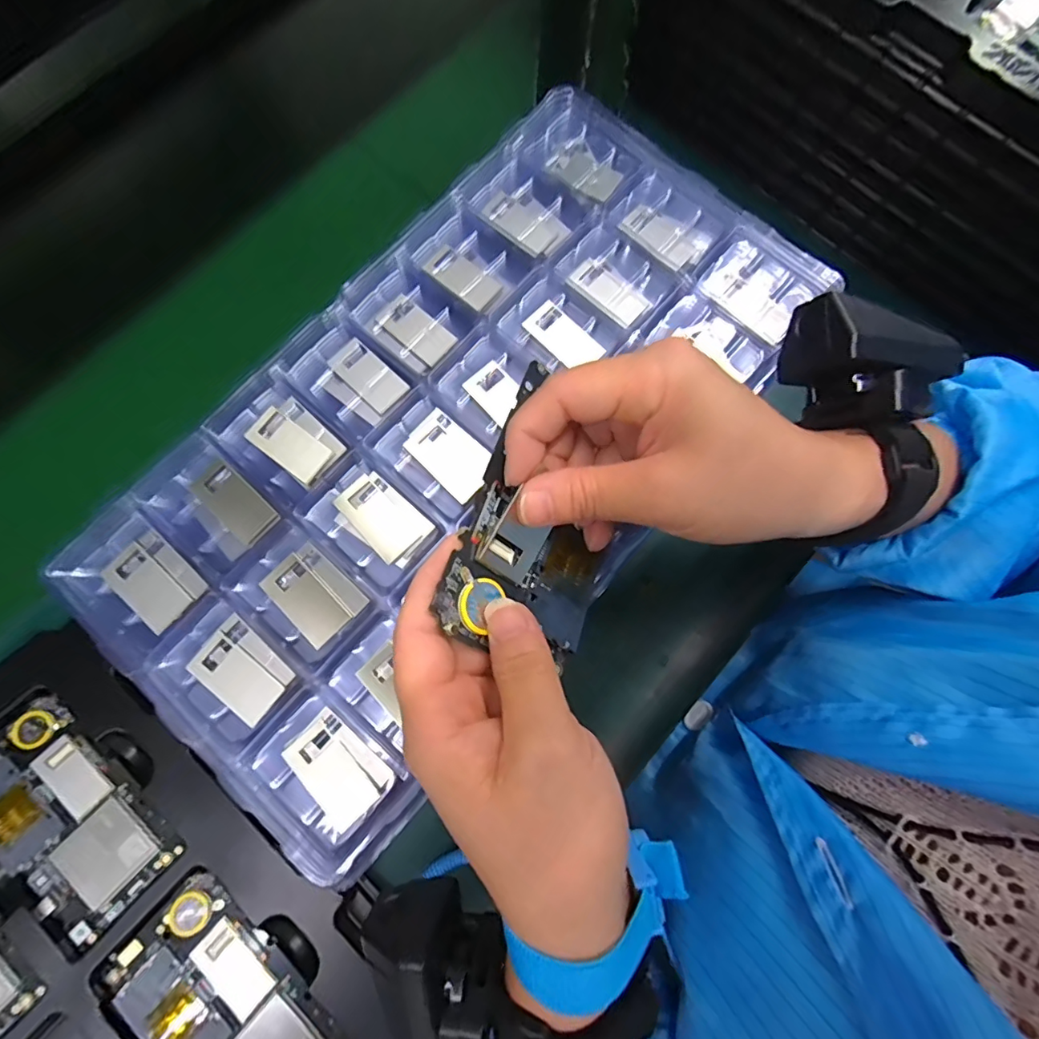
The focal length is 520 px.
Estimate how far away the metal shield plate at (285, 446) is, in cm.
26.6
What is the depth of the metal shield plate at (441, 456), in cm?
26.2
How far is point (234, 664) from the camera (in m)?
0.238
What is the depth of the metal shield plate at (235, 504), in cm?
25.8
